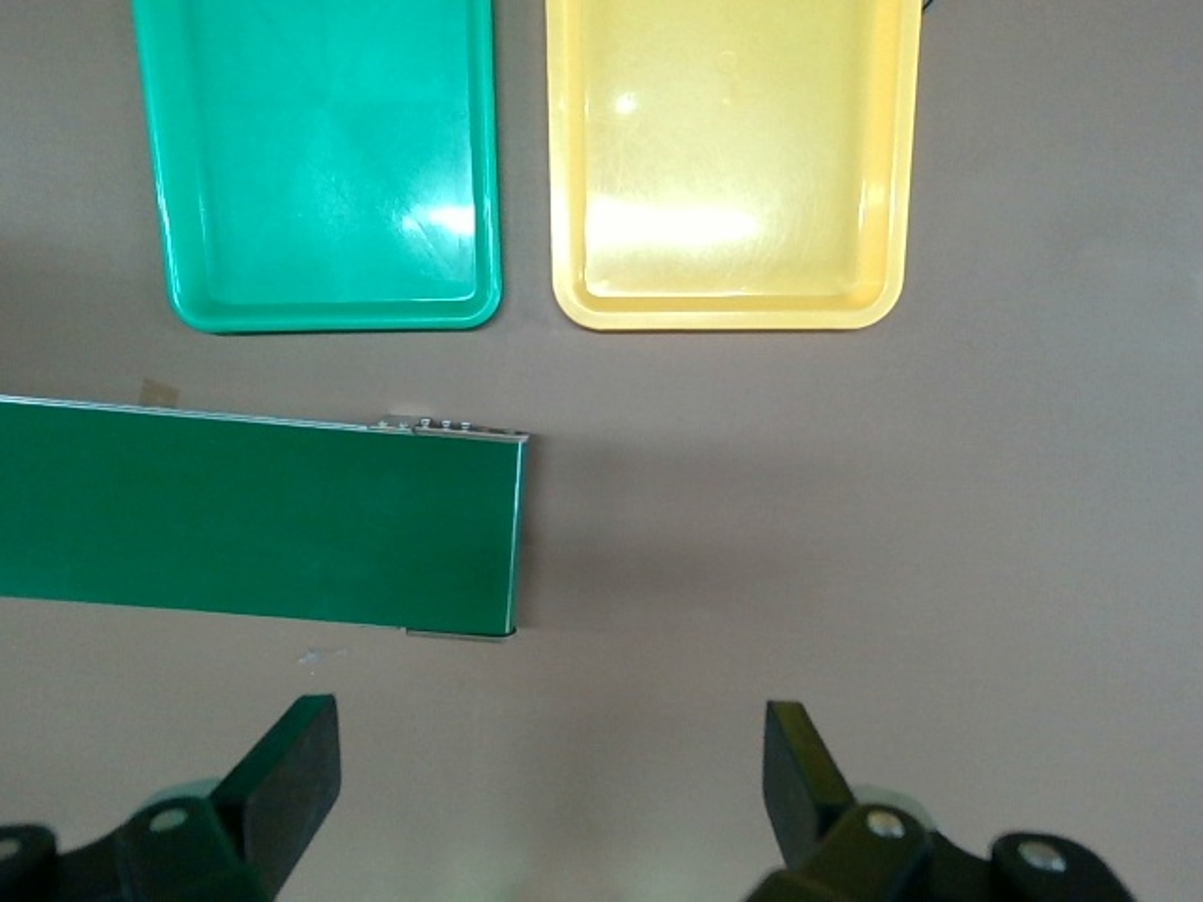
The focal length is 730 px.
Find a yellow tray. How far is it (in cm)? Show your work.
Pixel: (734, 132)
Edges: (551, 165), (908, 165)
Size in pixels = 908 − 551 = 357 px
True size ≈ 26.3 cm
Depth = focal length × true size / size in pixels = 730 × 26.3 / 357 = 53.8 cm
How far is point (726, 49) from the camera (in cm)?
53.7
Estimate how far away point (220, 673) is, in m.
0.629
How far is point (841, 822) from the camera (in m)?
0.106
